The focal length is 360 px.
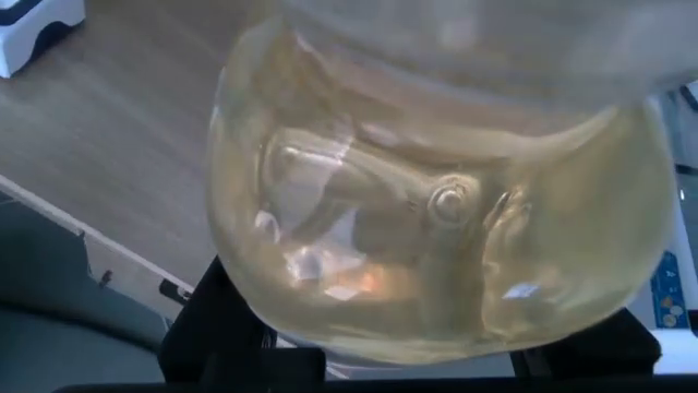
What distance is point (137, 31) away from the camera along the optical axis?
41.2 cm

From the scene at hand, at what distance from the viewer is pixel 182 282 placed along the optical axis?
35.6cm

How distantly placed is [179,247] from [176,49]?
24.4 centimetres

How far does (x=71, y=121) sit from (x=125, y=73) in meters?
0.08

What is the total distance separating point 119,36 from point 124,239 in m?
0.23

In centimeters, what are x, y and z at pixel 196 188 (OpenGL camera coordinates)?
(-16.8, 0.8, -39.5)

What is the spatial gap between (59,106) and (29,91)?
0.99 inches

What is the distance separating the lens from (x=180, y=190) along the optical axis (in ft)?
1.26

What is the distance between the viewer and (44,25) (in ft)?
1.10

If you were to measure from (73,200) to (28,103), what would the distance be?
10.1 cm

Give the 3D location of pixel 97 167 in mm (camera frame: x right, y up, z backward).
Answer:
(-245, 27, -345)

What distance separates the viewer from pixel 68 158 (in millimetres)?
333

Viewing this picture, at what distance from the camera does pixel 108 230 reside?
335 mm

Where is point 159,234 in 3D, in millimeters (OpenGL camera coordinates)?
(-191, -40, -360)

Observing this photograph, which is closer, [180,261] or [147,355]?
[180,261]

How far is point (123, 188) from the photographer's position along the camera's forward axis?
1.160 ft

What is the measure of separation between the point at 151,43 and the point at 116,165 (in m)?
0.16

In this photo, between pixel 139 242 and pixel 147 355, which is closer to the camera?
pixel 139 242

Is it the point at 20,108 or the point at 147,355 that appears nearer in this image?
the point at 20,108

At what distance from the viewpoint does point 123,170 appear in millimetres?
358

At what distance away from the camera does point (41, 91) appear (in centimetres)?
33.8
